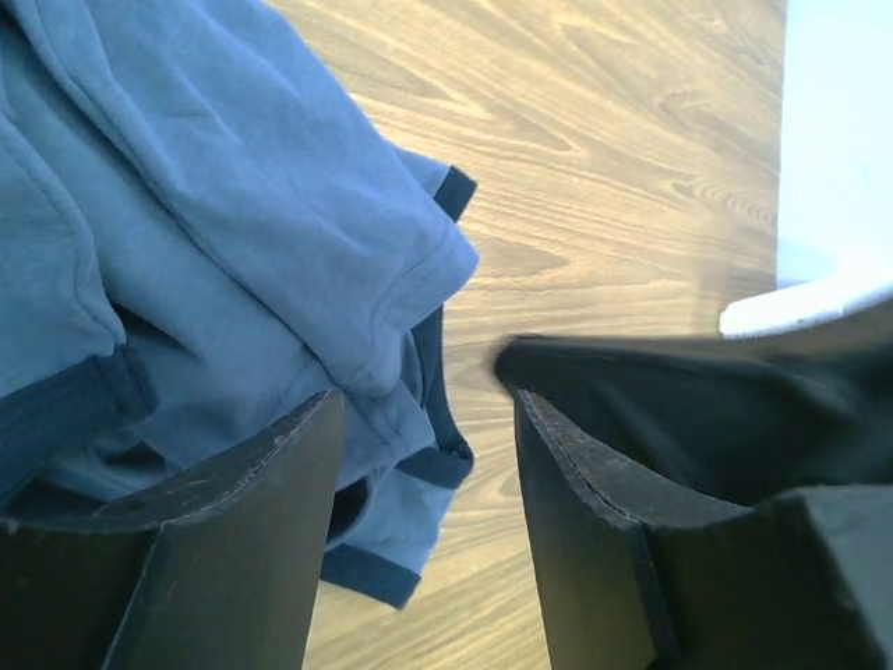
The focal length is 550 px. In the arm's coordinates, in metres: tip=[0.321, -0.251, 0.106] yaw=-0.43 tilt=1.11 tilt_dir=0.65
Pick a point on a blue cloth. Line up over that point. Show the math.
Blue cloth: at (225, 251)
Going straight down, the gripper lands at: (273, 388)
Offset right in the image ≈ -0.039 m
Offset up in the image ≈ 0.042 m
Image right, in the arm's axes = (cos(yaw), sin(yaw)) = (cos(-0.43), sin(-0.43)) = (0.909, -0.417)
Image up, in the arm's axes = (-sin(yaw), cos(yaw)) = (0.417, 0.909)
Move = offset right × image right + offset up × image up = -0.039 × (0.909, -0.417) + 0.042 × (0.417, 0.909) = (-0.018, 0.054) m
Goal = tip + move = (0.321, -0.251) + (-0.018, 0.054) = (0.303, -0.197) m
Length of the move = √((-0.018)² + 0.054²) = 0.057 m
Lined up before moving (within 0.02 m)? 0.057 ≥ 0.02, so no
